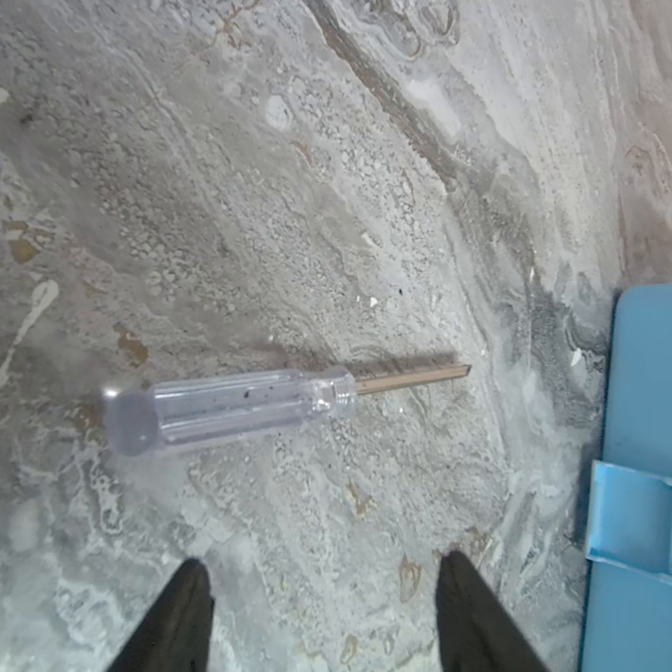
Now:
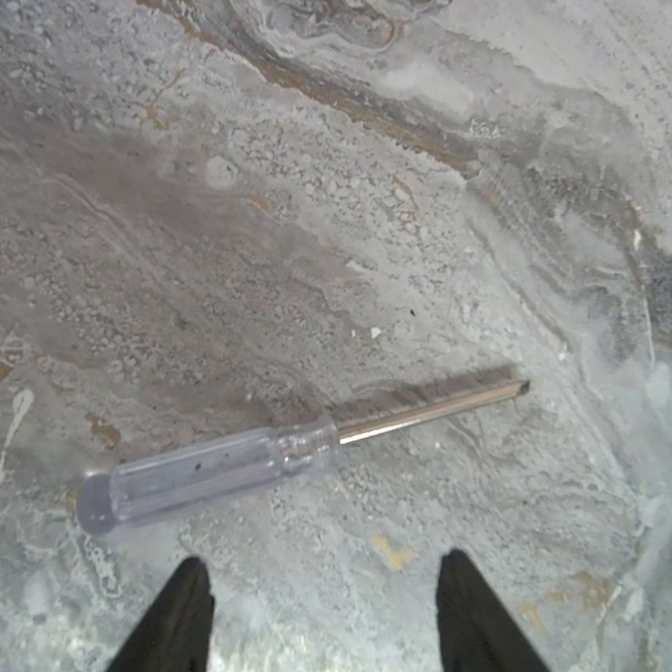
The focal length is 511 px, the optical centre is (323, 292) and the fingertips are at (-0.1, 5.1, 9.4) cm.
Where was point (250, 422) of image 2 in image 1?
[268, 364]
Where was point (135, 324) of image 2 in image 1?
[180, 238]
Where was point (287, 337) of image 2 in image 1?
[309, 289]
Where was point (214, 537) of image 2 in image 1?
[220, 474]
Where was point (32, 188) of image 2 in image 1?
[95, 52]
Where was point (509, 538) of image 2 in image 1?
[435, 495]
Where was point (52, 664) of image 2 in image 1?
[30, 609]
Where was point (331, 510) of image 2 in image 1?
[320, 458]
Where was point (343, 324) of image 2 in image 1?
[352, 288]
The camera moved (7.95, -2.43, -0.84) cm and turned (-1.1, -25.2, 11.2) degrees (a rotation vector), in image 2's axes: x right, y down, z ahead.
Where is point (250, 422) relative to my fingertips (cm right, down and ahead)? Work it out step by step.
Match in image 1: (268, 364)
Lens distortion: small
Corrected for the turn = (268, 364) rotated by (1.1, 25.2, -11.2) degrees = (513, 345)
Disparity in x = 513 - 250 = 263 px
Pixels from centre = 513 - 323 = 190 px
Depth = (focal length * move right - pixels from centre * move ahead) / disparity = (511 * 7.95 - 190 * (-0.84)) / 263 = (4062.45 - (-159.6)) / 263 = 4222.05 / 263 = 16.1 cm
Right of the camera ~ -2.3 cm
Down from the camera ~ 3.8 cm
Offset = (right, down, depth) - fingertips = (-2.3, 3.8, 16.1) - (-0.1, 5.1, 9.4) = (-2.2, -1.3, 6.7) cm
Between the fingers? no
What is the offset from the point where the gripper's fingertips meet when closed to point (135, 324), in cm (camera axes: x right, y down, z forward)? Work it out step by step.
Match in image 1: (180, 238)
Lens distortion: small
Corrected for the turn = (180, 238) rotated by (1.1, 25.2, -11.2) degrees = (399, 236)
Disparity in x = 399 - 135 = 264 px
Pixels from centre = 399 - 323 = 76 px
Depth = (focal length * move right - pixels from centre * move ahead) / disparity = (511 * 7.95 - 76 * (-0.84)) / 264 = (4062.45 - (-63.84)) / 264 = 4126.29 / 264 = 15.6 cm
Right of the camera = (x - centre x) * depth / focal length = (135 - 323) * 15.6 / 511 = -5.7 cm
Down from the camera = (y - centre y) * depth / focal length = (324 - 292) * 15.6 / 511 = 1.0 cm
Offset = (right, down, depth) - fingertips = (-5.7, 1.0, 15.6) - (-0.1, 5.1, 9.4) = (-5.6, -4.1, 6.2) cm
Between the fingers? no
